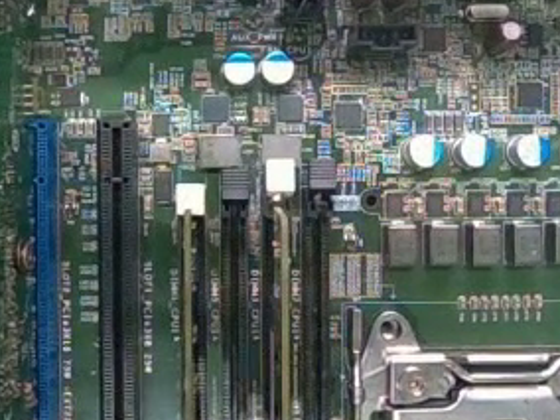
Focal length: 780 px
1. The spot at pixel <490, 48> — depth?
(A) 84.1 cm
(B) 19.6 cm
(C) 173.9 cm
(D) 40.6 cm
B
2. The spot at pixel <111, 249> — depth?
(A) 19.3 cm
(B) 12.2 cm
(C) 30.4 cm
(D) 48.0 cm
A
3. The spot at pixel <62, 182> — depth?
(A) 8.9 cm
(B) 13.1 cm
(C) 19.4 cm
C
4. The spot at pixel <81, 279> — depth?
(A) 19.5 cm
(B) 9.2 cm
A
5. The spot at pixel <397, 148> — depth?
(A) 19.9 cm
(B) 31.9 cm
A
